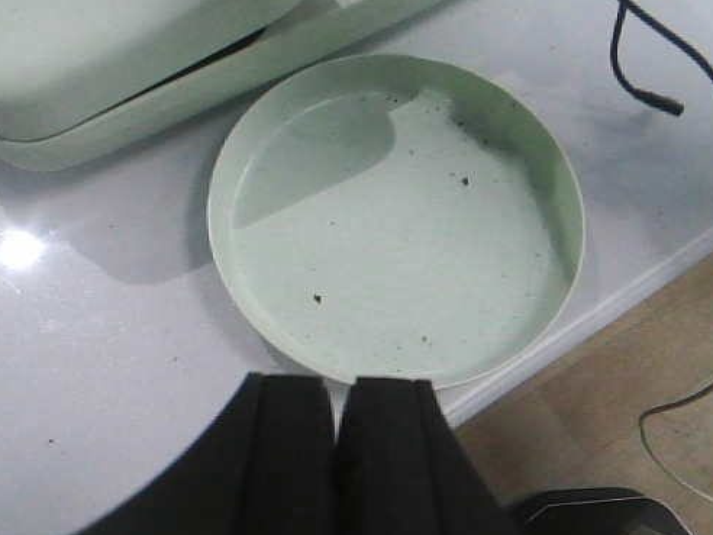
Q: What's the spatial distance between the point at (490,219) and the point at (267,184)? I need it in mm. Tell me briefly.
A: The distance of the point at (490,219) from the point at (267,184) is about 118 millimetres.
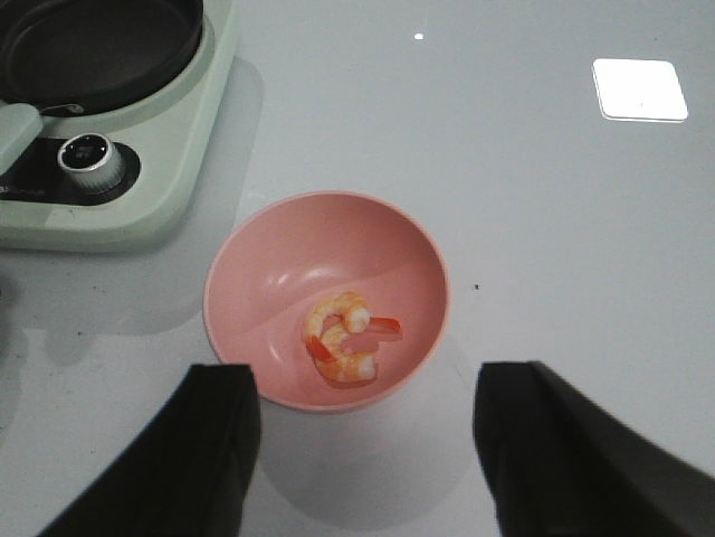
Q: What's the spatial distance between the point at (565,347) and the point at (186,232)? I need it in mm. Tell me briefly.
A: The distance of the point at (565,347) from the point at (186,232) is about 263 millimetres.
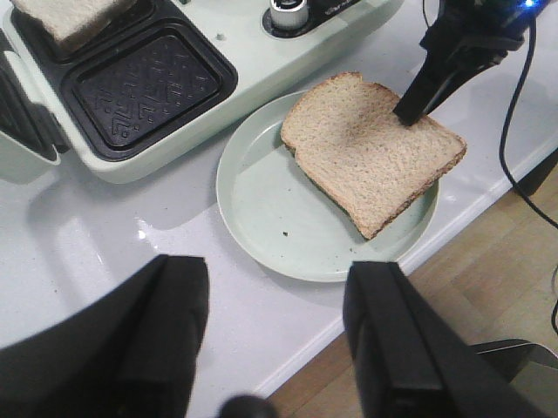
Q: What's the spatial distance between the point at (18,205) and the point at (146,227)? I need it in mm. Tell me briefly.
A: The distance of the point at (18,205) from the point at (146,227) is about 128 millimetres.
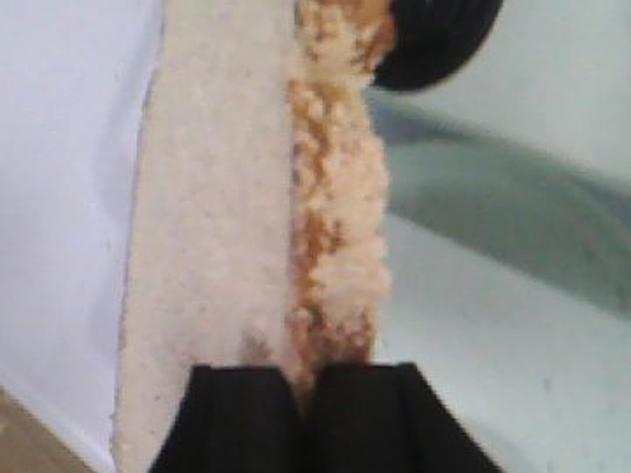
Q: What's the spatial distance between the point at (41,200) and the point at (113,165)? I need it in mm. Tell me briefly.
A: The distance of the point at (41,200) from the point at (113,165) is about 49 millimetres.
